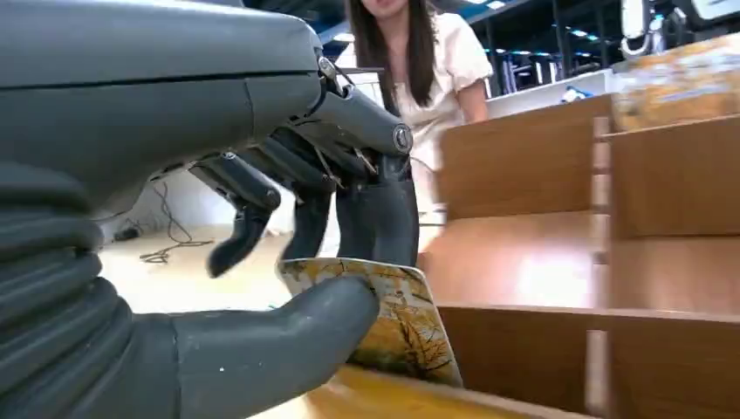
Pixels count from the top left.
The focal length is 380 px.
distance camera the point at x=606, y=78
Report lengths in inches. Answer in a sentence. The point at x=606, y=78 appears at a camera distance of 83.5 in.
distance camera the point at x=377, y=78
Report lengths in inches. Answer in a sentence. The point at x=377, y=78 appears at a camera distance of 24.4 in.
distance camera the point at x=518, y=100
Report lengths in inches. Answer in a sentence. The point at x=518, y=100 appears at a camera distance of 94.6 in.
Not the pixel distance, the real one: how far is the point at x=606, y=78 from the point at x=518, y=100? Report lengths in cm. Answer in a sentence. The point at x=518, y=100 lies at a distance from the point at x=606, y=78 of about 49.4 cm.
